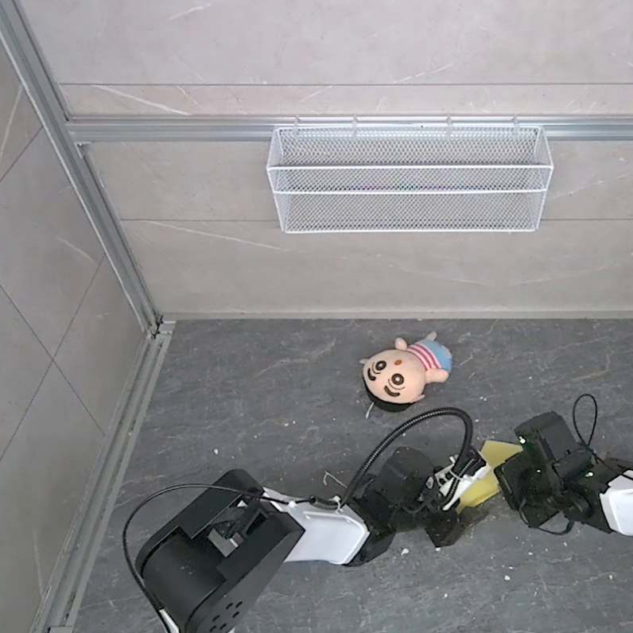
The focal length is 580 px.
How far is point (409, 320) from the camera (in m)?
1.235
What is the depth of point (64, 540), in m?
0.970
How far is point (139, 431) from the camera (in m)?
1.062
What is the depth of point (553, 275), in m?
1.195
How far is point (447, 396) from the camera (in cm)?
110.8
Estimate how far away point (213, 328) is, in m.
1.217
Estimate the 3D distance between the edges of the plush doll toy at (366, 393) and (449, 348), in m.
0.183
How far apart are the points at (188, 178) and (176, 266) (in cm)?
21.7
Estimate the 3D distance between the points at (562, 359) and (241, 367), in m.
0.642
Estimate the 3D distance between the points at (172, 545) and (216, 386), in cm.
64.6
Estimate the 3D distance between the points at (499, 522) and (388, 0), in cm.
79.6
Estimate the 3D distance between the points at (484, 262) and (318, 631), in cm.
74.3
